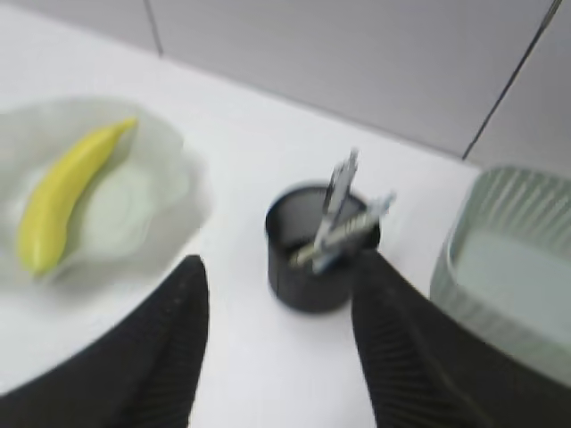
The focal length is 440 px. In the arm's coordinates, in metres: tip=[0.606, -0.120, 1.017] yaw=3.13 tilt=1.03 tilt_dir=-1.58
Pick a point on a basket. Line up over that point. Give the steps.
Basket: pixel (508, 267)
Spot straight below the gripper: (281, 418)
Error right in the image: about 0.203 m
Error up in the image: about 0.119 m
Image right, in the arm's axes = (cos(yaw), sin(yaw)) = (cos(3.13), sin(3.13)) = (-1.000, 0.012)
Image up, in the arm's axes = (-sin(yaw), cos(yaw)) = (-0.012, -1.000)
Move = error right * image right + error up * image up = 0.203 * (-1.000, 0.012) + 0.119 * (-0.012, -1.000) = (-0.204, -0.117) m
Goal = tip + move = (0.606, -0.120) + (-0.204, -0.117) = (0.402, -0.237) m
Distance to move = sqrt((-0.204)^2 + (-0.117)^2) = 0.235 m
Lined up before the move (within 0.02 m)? 0.235 >= 0.02, so no
